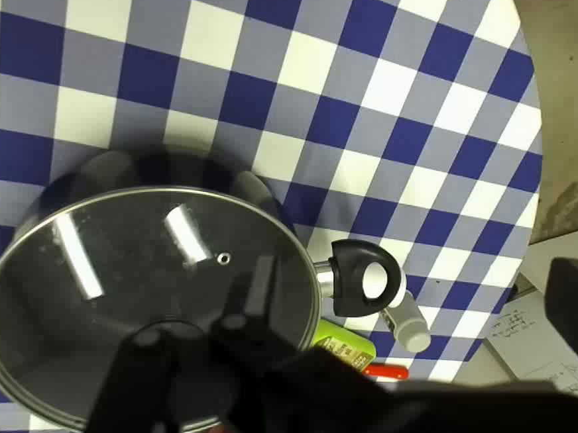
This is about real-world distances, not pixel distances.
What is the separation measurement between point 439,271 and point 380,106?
225 millimetres

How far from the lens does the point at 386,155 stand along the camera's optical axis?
18.46 inches

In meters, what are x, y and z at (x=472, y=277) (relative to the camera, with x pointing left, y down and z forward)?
(-0.224, 0.075, 0.579)

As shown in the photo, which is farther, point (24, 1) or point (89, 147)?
point (89, 147)

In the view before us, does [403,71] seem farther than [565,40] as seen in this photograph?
No

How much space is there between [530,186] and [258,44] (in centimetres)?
33.8

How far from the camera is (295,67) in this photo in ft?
1.343

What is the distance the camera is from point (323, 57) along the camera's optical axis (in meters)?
0.409

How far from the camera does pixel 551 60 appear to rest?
1220 mm

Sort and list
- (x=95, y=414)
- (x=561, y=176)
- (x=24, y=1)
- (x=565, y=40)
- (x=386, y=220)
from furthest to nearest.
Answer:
1. (x=561, y=176)
2. (x=565, y=40)
3. (x=386, y=220)
4. (x=24, y=1)
5. (x=95, y=414)

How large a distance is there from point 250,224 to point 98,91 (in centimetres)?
16.0

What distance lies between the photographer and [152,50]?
382mm

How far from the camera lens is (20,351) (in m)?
0.391

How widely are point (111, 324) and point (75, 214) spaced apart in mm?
122

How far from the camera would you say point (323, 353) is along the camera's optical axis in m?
0.097

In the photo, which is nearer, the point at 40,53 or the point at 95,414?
the point at 95,414

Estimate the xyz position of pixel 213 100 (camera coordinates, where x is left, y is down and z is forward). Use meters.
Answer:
(0.062, -0.096, 0.410)

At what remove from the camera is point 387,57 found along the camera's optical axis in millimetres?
421

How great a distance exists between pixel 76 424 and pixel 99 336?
0.088 meters

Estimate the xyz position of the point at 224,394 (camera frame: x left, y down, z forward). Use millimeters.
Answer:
(15, 42, 115)

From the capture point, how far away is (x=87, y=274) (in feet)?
1.477

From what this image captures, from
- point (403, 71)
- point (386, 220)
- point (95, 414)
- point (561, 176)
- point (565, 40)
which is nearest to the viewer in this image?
point (95, 414)

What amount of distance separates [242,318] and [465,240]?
1.573 feet
